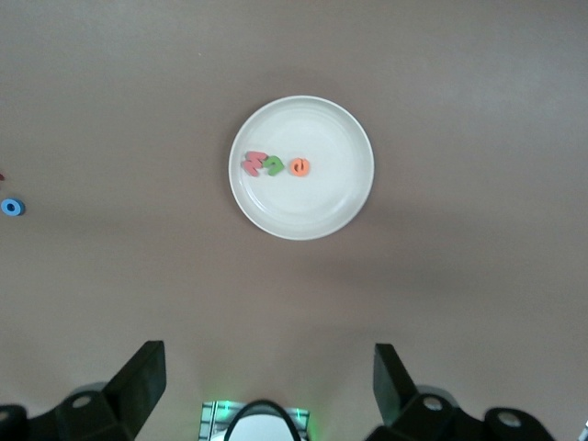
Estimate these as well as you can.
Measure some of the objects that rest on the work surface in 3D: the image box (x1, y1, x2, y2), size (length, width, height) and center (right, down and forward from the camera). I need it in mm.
1. white plate: [229, 96, 374, 240], [196, 194, 18], [11, -70, 501] mm

